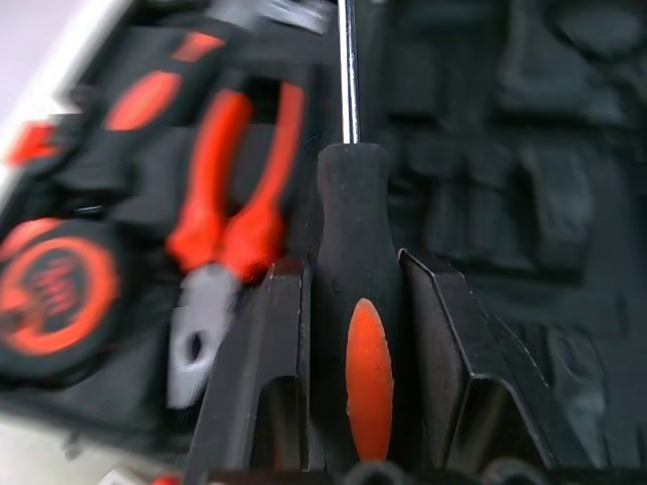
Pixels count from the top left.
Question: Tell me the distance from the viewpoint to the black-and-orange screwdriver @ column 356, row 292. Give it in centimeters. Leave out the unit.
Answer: 7.8

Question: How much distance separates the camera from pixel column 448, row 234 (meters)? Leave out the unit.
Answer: 0.147

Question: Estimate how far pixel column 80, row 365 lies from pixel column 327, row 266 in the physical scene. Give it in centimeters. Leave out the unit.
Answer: 11.3

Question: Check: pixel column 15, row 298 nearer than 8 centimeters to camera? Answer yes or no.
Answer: no

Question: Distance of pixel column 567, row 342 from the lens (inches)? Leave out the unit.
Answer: 5.0

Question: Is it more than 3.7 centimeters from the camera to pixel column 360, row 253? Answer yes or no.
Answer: yes

